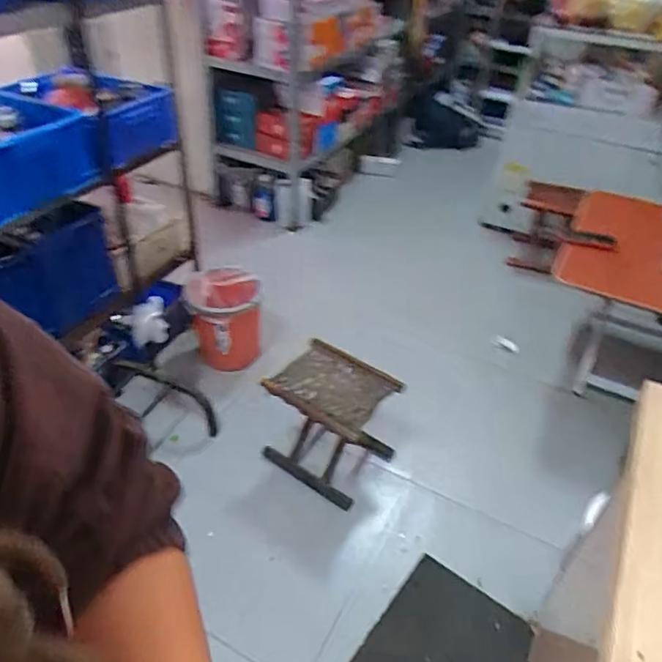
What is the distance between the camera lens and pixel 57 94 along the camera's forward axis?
4.869 feet

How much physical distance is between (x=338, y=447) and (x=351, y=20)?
1921 mm

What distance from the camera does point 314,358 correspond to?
4.795ft

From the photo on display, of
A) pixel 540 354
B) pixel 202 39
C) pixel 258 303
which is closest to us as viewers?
pixel 258 303

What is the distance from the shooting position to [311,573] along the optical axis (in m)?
1.33

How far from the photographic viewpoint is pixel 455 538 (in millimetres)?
1382

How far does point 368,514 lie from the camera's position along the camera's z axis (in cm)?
144.3

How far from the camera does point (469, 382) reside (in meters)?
2.12

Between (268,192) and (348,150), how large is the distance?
0.42 meters

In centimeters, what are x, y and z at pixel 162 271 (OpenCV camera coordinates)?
(-55.3, -19.6, 182.7)

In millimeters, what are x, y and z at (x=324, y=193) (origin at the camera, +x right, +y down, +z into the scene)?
(-32, -625, 2525)

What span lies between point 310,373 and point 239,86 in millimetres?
1500

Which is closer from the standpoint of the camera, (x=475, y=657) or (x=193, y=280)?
(x=475, y=657)

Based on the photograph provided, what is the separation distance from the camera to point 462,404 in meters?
2.12

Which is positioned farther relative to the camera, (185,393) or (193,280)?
(193,280)

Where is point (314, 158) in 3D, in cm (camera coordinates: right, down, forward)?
(-7.2, -75.3, 242.4)

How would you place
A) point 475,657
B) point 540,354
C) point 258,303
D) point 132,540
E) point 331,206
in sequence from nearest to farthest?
point 132,540 → point 475,657 → point 258,303 → point 540,354 → point 331,206

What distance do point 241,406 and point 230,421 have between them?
59 mm

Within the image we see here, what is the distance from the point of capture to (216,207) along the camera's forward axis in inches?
102.17

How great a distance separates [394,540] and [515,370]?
0.91 meters

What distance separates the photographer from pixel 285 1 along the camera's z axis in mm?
2143

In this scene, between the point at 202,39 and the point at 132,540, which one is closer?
the point at 132,540

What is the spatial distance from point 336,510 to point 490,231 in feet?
5.10
